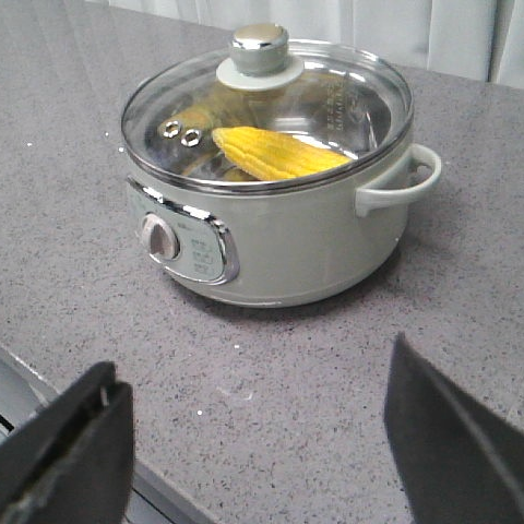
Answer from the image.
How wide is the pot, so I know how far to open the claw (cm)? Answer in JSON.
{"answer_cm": 23.7}
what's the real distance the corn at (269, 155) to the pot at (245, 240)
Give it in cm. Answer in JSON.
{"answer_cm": 12.5}
